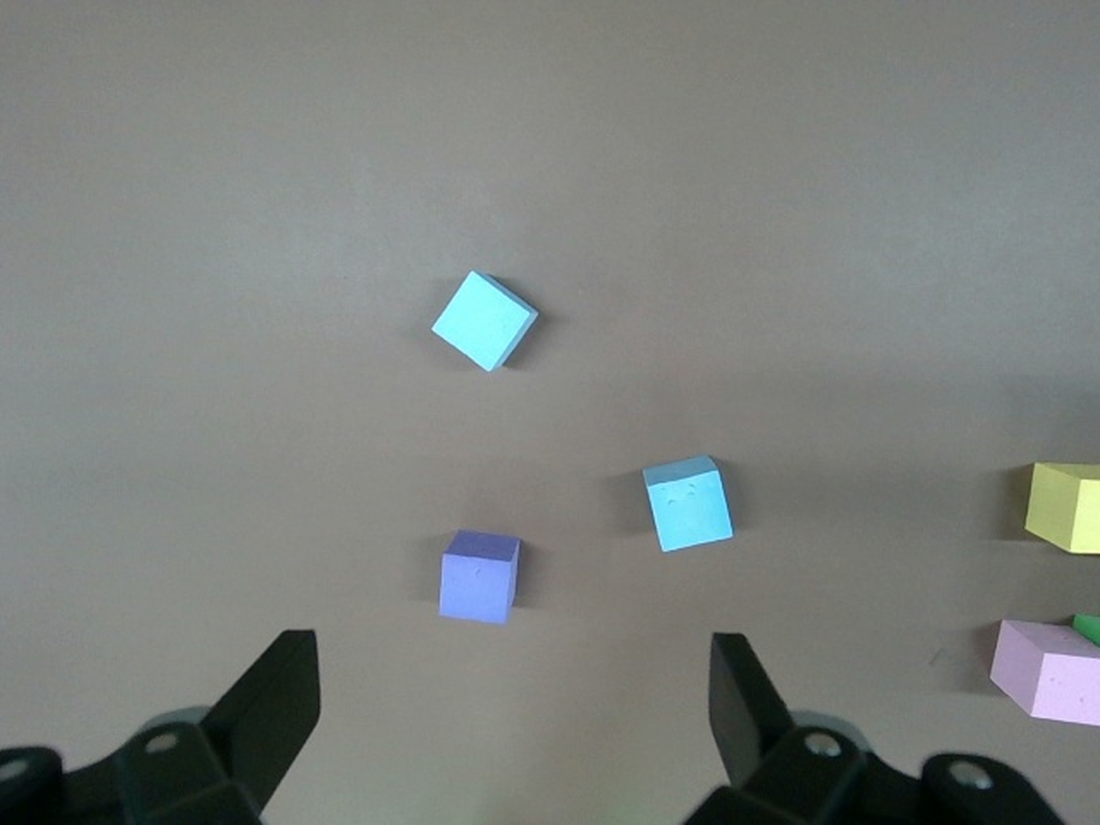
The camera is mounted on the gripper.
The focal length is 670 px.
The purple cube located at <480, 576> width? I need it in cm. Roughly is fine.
7 centimetres.
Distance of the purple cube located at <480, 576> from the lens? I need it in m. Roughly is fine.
0.58 metres.
